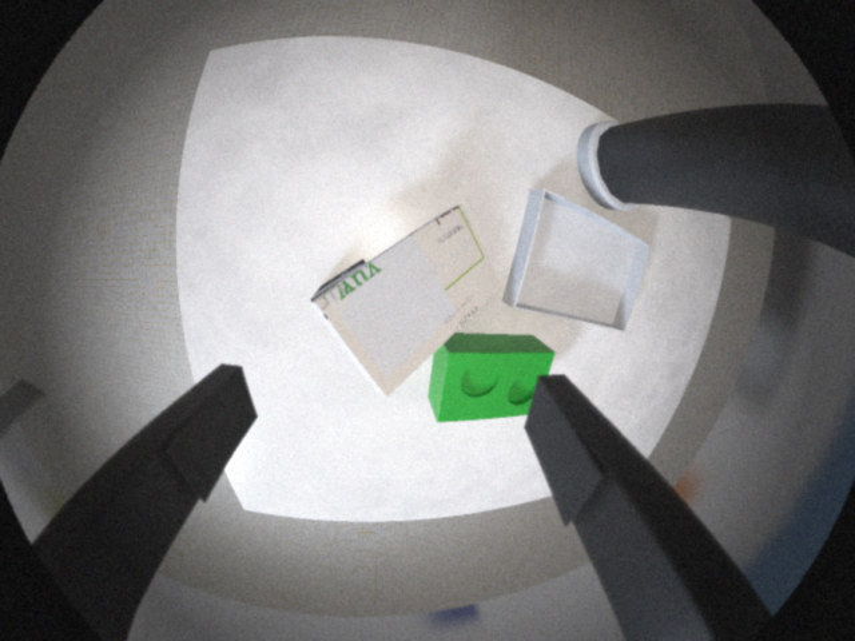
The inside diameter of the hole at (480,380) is 3.2 cm.
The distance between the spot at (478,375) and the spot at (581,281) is 13.8 cm.
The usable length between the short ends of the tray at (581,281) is 14.7 cm.
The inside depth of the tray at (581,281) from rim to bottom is 2.0 cm.
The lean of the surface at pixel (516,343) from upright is 0 deg.
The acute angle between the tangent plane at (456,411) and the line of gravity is 90 deg.
